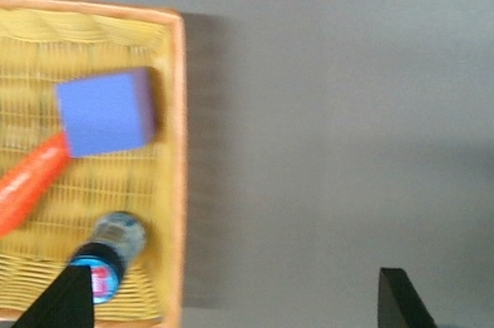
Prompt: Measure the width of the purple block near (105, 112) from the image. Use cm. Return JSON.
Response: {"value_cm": 7.3}

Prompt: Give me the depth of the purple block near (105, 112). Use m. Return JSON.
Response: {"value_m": 0.381}

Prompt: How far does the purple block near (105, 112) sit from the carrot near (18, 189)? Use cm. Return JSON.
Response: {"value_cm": 12.1}

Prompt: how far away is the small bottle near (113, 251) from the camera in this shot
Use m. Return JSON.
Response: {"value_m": 0.395}

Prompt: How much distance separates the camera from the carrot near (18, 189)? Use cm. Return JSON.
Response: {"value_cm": 42.3}

